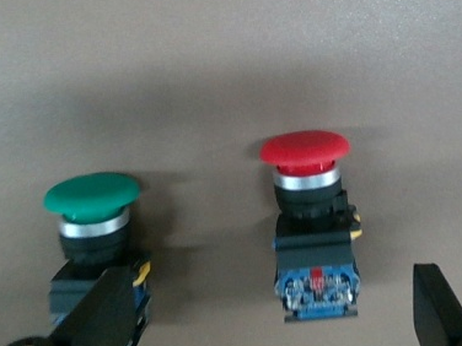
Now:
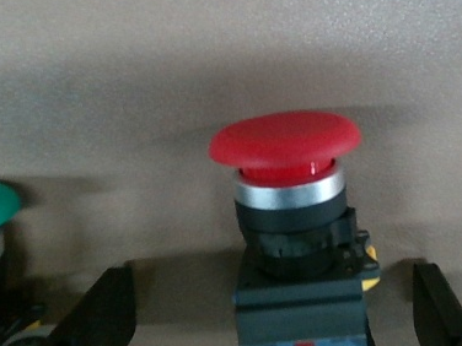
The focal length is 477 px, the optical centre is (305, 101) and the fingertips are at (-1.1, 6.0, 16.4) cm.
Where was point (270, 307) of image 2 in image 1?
[295, 247]
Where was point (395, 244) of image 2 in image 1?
[373, 216]
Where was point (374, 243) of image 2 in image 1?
[359, 213]
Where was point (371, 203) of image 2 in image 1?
[357, 188]
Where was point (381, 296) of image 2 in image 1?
[364, 248]
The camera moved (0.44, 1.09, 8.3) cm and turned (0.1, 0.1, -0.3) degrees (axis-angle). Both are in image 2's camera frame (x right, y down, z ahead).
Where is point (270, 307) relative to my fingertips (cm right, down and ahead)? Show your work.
Match in image 1: (295, 247)
Lens distortion: small
Corrected for the turn = (295, 247) rotated by (-0.1, -0.1, 0.3) degrees = (293, 248)
Parallax in y = 248 − 307 = -59 px
Pixels from centre = 248 − 101 = 147 px
Depth = (focal length × move down − pixels from centre × move ahead) ÷ parallax = (477 × 1.09 − 147 × 8.3) ÷ (-59) = (519.93 − 1220.1) ÷ (-59) = -700.17 ÷ (-59) = 11.9 cm
Right of the camera = (x − centre x) × depth ÷ focal length = (270 − 305) × 11.9 ÷ 477 = -0.9 cm
Down from the camera = (y − centre y) × depth ÷ focal length = (307 − 101) × 11.9 ÷ 477 = 5.1 cm
From the fingertips = (right, down, depth) − fingertips = (-0.9, 5.1, 11.9) − (-1.1, 6.0, 16.4) = (0.2, -0.9, -4.5) cm
Between the fingers? maybe
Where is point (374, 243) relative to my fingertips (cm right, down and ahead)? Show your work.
Match in image 1: (359, 213)
Lens distortion: small
Corrected for the turn = (359, 213) rotated by (-0.1, -0.1, 0.3) degrees = (358, 214)
Parallax in y = 214 − 243 = -29 px
Pixels from centre = 214 − 101 = 113 px
Depth = (focal length × move down − pixels from centre × move ahead) ÷ parallax = (477 × 1.09 − 113 × 8.3) ÷ (-29) = (519.93 − 937.9) ÷ (-29) = -417.97 ÷ (-29) = 14.4 cm
Right of the camera = (x − centre x) × depth ÷ focal length = (374 − 305) × 14.4 ÷ 477 = 2.1 cm
Down from the camera = (y − centre y) × depth ÷ focal length = (243 − 101) × 14.4 ÷ 477 = 4.3 cm
From the fingertips = (right, down, depth) − fingertips = (2.1, 4.3, 14.4) − (-1.1, 6.0, 16.4) = (3.2, -1.7, -2.0) cm
Between the fingers? no
